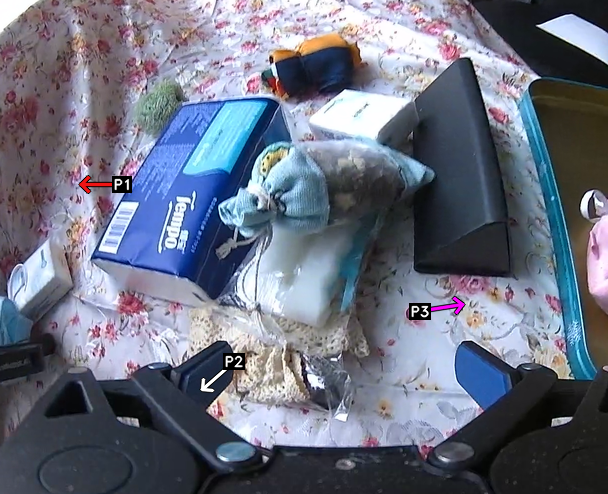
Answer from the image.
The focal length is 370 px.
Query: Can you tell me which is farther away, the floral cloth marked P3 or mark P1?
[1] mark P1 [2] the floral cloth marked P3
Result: 1
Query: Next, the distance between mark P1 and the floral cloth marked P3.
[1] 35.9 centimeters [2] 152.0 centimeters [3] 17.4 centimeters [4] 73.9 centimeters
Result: 1
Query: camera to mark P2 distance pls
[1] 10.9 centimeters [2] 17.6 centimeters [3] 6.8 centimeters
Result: 1
